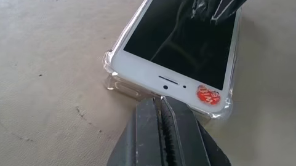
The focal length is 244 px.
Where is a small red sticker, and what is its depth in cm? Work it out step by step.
Position in the image: (204, 95)
Opposite edges: (197, 91), (219, 101)
Size in pixels = sqrt((219 - 197)^2 + (101 - 91)^2) = 24 px
Physical size: about 1.1 cm
Distance = focal length * physical size / size in pixels = 244 * 1.1 / 24 = 11.2 cm
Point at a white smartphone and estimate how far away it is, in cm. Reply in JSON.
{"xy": [181, 44], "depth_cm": 12.6}
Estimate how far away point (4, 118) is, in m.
0.093
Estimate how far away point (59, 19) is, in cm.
13.5
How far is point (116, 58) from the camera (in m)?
0.113
